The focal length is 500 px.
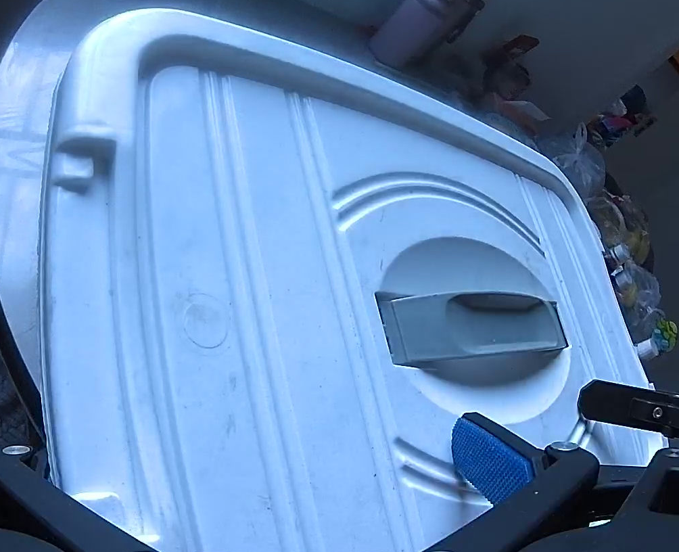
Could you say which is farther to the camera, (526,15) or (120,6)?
(526,15)

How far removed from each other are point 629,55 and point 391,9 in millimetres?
761

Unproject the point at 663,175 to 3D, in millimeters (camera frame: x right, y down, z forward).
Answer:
(1501, -475, 1975)

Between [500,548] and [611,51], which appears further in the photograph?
[611,51]

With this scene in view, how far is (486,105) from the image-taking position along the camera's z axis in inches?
40.73

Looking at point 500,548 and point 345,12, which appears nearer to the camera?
point 500,548

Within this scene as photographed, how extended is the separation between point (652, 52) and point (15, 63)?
4.931 feet

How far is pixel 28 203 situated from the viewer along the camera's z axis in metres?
0.344

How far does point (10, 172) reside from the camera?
0.347m

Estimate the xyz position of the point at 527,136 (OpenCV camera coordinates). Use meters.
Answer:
(0.417, -0.308, 1.040)

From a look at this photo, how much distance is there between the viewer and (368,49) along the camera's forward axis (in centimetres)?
88.6

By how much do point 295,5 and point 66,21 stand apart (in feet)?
1.517

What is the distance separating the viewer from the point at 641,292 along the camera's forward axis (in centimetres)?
95.7

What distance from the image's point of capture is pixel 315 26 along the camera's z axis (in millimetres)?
814

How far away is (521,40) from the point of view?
3.276 ft

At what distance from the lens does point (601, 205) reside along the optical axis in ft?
3.267

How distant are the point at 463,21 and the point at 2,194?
2.849 feet
